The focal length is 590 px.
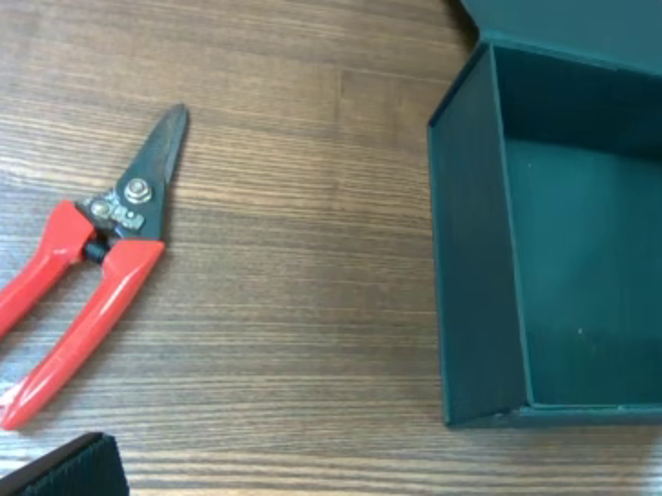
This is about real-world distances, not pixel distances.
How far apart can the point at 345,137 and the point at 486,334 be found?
0.471 ft

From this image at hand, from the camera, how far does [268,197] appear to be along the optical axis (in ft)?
1.05

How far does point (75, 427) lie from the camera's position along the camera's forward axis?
0.26 m

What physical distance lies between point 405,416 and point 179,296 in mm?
124

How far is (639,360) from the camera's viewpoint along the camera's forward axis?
0.33 metres

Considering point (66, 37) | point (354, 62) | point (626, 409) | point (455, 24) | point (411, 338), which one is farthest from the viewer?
point (455, 24)

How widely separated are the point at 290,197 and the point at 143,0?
0.465ft

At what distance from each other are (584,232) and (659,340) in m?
0.08

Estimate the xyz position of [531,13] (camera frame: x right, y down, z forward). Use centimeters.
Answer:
(11.3, -13.2, 32.2)

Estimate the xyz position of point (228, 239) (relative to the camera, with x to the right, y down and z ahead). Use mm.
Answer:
(-50, -4, 307)

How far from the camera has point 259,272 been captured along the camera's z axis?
0.30 m

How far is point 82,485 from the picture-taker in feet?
0.29

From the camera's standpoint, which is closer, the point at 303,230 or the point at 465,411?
the point at 465,411

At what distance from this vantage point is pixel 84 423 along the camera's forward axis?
265 millimetres

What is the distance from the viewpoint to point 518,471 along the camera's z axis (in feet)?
0.96

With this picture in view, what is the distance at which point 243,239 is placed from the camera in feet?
1.01

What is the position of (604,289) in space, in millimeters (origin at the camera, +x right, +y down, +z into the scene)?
(166, 25, 341)

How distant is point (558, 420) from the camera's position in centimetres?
25.8

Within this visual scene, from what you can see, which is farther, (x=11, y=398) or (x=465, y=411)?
(x=465, y=411)

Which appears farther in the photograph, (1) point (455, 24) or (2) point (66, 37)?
(1) point (455, 24)

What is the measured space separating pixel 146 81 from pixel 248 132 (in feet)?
0.19

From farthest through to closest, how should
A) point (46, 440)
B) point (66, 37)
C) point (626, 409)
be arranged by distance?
point (66, 37), point (46, 440), point (626, 409)
